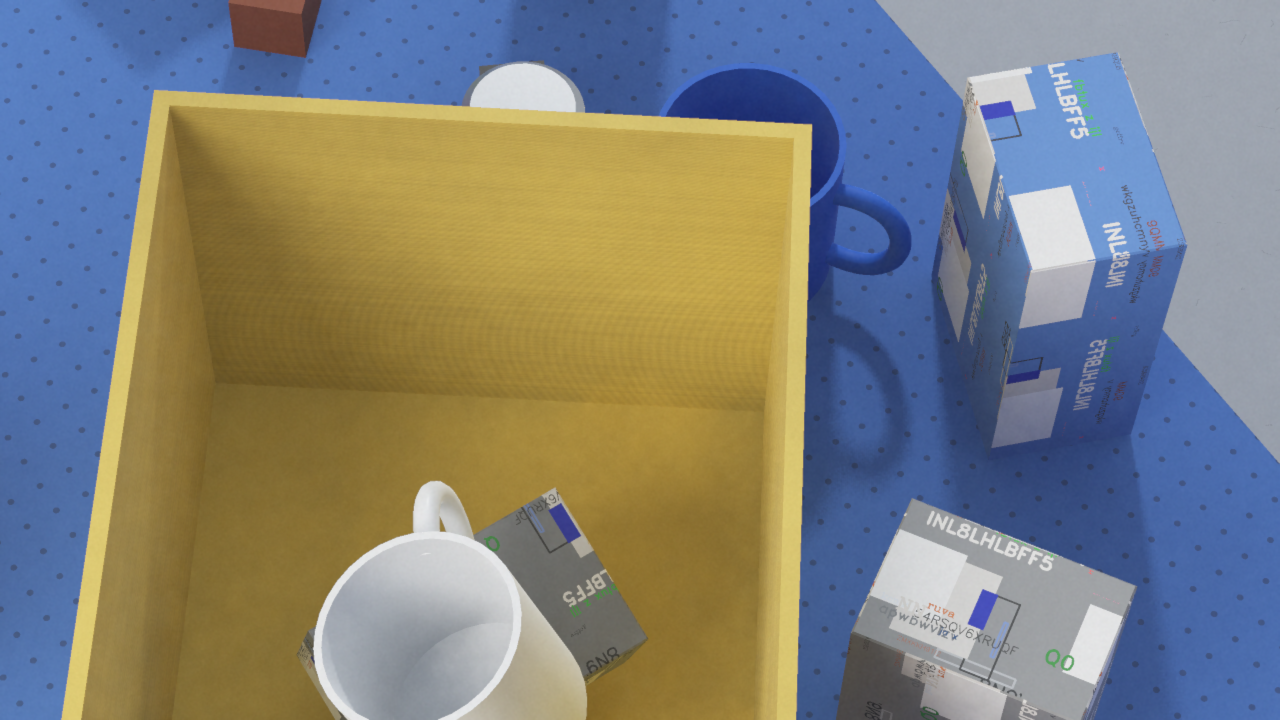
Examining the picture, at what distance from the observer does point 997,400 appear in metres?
1.485

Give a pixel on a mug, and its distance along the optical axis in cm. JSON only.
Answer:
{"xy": [441, 632], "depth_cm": 135.0}

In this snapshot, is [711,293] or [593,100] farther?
[593,100]

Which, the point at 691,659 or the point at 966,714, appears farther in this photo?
the point at 691,659

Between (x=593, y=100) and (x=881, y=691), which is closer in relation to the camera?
(x=881, y=691)

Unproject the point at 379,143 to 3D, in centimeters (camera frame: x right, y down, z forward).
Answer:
(-10.4, -8.6, 136.0)

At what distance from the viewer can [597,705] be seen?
4.771 ft

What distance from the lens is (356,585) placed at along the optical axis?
1292 mm

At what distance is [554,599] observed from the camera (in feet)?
4.511

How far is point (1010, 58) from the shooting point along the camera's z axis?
2.595 metres

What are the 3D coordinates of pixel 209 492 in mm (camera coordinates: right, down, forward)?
(-189, 58, 1502)

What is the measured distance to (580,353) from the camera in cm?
149.3

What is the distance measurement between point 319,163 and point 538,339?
156mm

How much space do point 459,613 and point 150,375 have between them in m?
0.153

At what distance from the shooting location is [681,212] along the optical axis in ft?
4.569

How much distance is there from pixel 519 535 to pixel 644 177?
15.3cm

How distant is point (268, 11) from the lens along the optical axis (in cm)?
159.9

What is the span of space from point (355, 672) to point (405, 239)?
0.669ft
